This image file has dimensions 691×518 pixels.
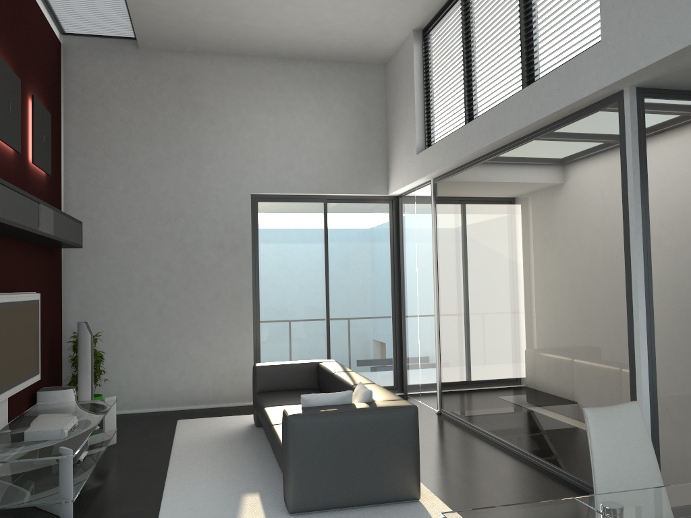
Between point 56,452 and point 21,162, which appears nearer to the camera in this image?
point 56,452

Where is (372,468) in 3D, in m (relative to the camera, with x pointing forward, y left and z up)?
(3.99, -0.18, -1.40)

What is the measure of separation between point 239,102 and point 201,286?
2428 millimetres

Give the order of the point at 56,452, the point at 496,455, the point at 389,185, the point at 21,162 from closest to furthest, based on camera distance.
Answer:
the point at 56,452, the point at 496,455, the point at 21,162, the point at 389,185

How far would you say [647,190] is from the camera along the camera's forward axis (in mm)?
3747

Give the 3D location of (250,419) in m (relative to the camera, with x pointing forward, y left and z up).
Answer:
(6.70, 1.06, -1.80)

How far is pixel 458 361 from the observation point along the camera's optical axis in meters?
6.33

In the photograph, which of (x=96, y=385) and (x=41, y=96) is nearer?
(x=41, y=96)

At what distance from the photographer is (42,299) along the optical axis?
20.5 feet

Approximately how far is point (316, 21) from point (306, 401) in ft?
14.9

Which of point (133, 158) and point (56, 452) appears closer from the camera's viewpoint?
point (56, 452)

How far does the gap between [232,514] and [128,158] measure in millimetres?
4923

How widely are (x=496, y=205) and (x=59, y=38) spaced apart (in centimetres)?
553

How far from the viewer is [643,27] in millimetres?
3414

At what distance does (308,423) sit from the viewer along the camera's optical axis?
154 inches

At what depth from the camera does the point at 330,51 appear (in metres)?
7.71

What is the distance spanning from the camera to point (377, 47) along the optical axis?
7.61 metres

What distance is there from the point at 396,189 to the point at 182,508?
487 cm

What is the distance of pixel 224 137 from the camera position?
7664 millimetres

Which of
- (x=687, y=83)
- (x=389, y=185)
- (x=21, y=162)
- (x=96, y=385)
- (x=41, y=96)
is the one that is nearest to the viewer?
(x=687, y=83)

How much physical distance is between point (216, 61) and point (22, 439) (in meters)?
5.13

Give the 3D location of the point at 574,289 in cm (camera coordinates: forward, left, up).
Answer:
(434, -166, -22)

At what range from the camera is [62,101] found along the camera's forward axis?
23.7ft
